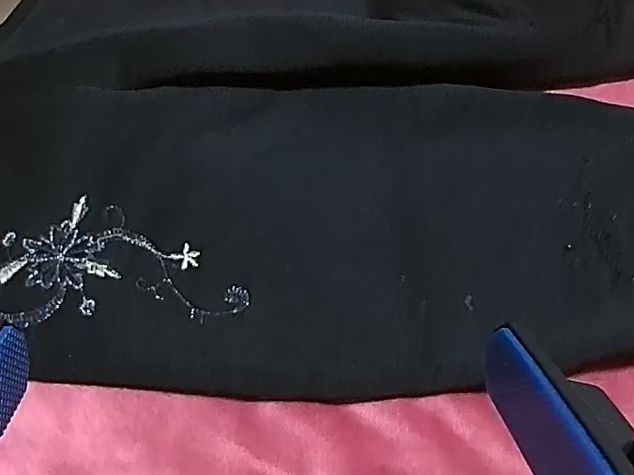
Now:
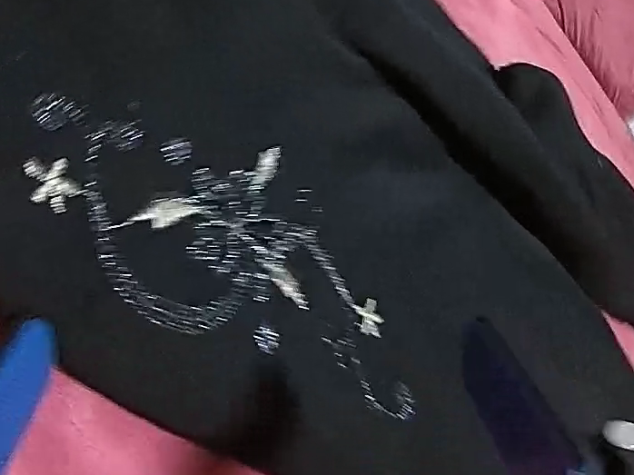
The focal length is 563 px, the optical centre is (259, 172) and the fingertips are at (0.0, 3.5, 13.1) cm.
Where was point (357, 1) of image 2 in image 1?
[145, 51]
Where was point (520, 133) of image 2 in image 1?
[344, 26]
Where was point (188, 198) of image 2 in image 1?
[19, 258]
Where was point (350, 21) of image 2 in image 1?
[143, 70]
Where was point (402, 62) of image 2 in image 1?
[194, 65]
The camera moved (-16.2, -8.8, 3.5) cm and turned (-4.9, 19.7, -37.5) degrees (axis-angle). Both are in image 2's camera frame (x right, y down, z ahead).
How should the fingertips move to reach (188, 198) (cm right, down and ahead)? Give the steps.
Match in image 1: (19, 258)
Lens distortion: too large to triangulate
Estimated depth ~ 16.4 cm
Right of the camera = (x - centre x) * depth / focal length = (188 - 259) * 16.4 / 563 = -2.1 cm
Down from the camera = (y - centre y) * depth / focal length = (198 - 172) * 16.4 / 563 = 0.8 cm
Offset = (right, down, depth) - fingertips = (-2.1, 0.8, 16.4) - (0.0, 3.5, 13.1) = (-2.1, -2.7, 3.3) cm
If I closed now, would that point be between the fingertips? no
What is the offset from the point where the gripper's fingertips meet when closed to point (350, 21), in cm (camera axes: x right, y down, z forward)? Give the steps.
Match in image 1: (143, 70)
Lens distortion: small
Without the rotation = (143, 70) rotated by (4.9, -19.7, 37.5) degrees = (48, -116)
Shift in x = 48 - 350 = -302 px
Pixels from centre = 48 - 259 = -211 px
Depth = (focal length * move right - pixels from centre * move ahead) / shift = (563 * (-16.2) - (-211) * 3.5) / (-302) = (-9120.6 - (-738.5)) / (-302) = -8382.1 / (-302) = 27.8 cm
Right of the camera ~ 4.6 cm
Down from the camera ~ -7.7 cm
Offset = (right, down, depth) - fingertips = (4.6, -7.7, 27.8) - (0.0, 3.5, 13.1) = (4.6, -11.2, 14.7) cm
If I closed now, would that point be between the fingertips? no
